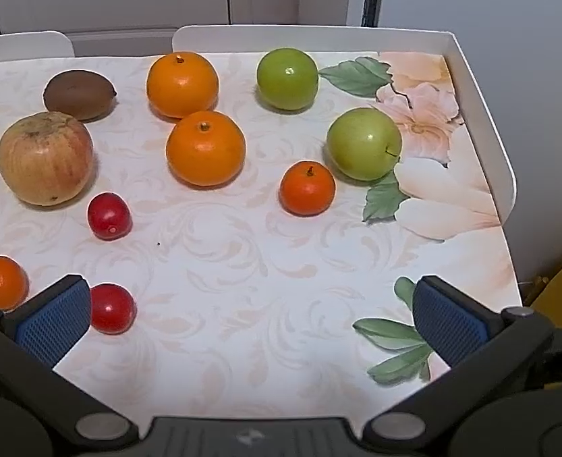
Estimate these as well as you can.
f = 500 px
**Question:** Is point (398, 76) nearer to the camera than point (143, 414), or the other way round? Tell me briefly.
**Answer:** Point (143, 414).

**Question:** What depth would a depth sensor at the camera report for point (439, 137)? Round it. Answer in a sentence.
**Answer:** Point (439, 137) sits about 0.41 m away.

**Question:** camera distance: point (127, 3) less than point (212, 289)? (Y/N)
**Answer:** N

